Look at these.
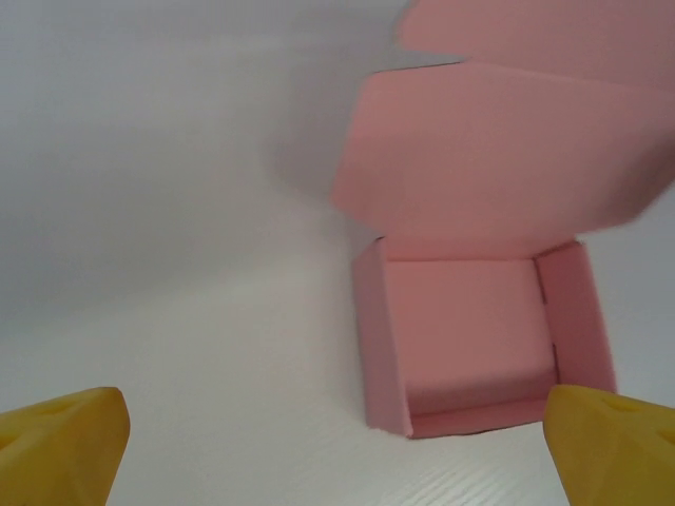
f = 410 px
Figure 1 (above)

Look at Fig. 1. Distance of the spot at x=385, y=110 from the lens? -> roughly 17.1 centimeters
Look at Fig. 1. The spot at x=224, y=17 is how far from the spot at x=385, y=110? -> roughly 18.1 centimeters
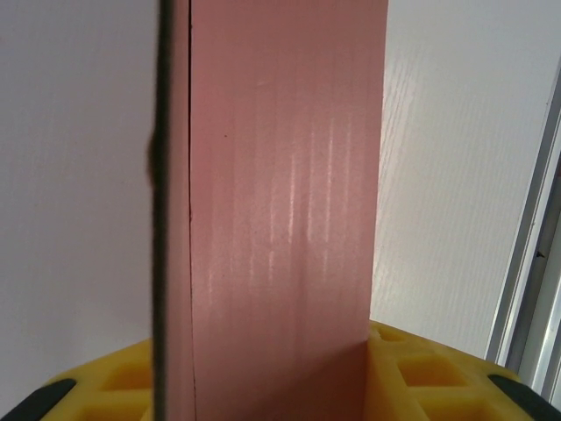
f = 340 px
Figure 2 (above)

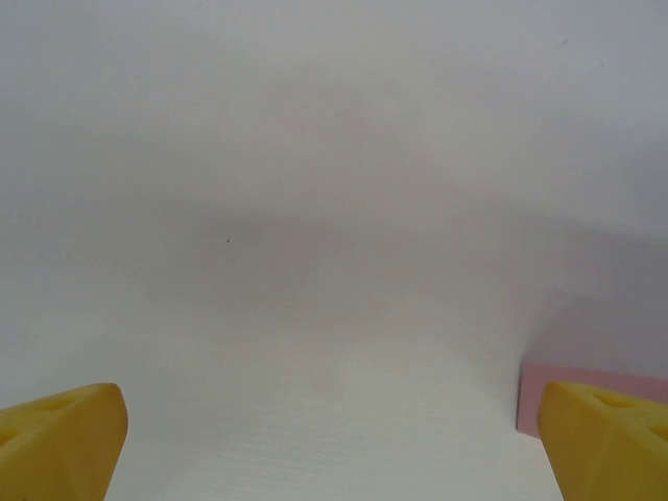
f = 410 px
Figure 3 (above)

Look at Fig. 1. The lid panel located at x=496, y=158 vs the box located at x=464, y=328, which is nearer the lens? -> the lid panel
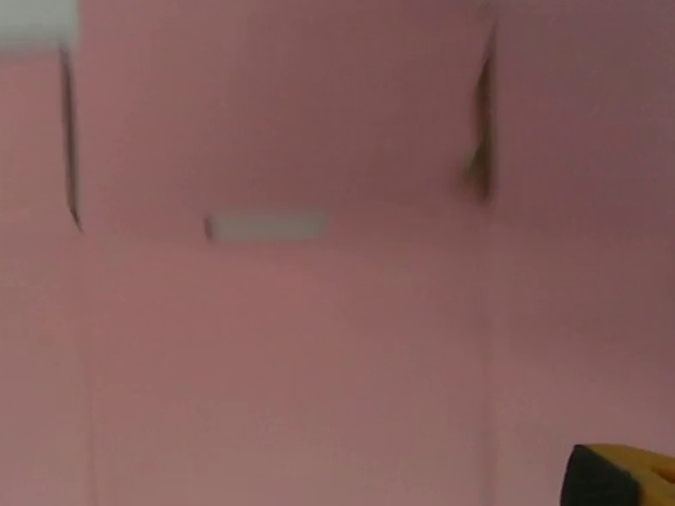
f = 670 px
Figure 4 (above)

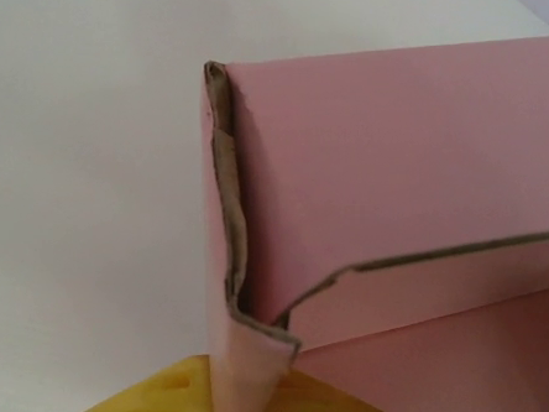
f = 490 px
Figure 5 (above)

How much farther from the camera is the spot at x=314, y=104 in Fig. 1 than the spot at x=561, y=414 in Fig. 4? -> 15.3 centimeters
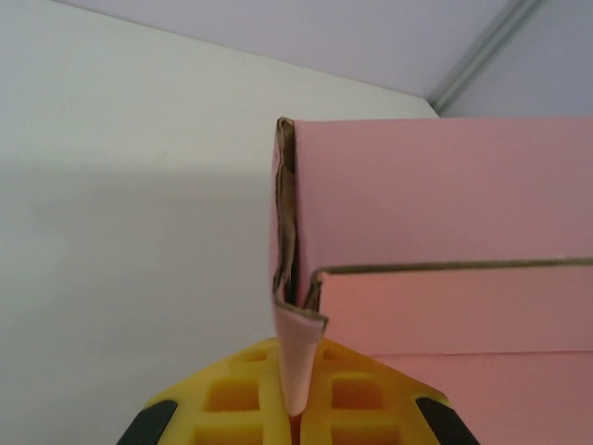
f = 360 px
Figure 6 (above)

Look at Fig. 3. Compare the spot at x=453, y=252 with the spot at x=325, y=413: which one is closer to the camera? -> the spot at x=325, y=413
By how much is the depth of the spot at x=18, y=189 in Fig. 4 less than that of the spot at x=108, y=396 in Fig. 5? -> 8.8 centimeters
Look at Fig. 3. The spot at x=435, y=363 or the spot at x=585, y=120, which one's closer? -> the spot at x=435, y=363
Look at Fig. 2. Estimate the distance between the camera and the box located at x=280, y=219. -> roughly 6.4 centimeters
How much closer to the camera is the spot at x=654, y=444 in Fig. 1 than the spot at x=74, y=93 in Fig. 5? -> 21.3 centimeters
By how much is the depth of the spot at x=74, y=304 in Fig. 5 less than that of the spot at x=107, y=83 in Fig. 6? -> 9.3 centimeters
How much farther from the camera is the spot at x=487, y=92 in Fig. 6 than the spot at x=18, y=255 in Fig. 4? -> 49.2 centimeters
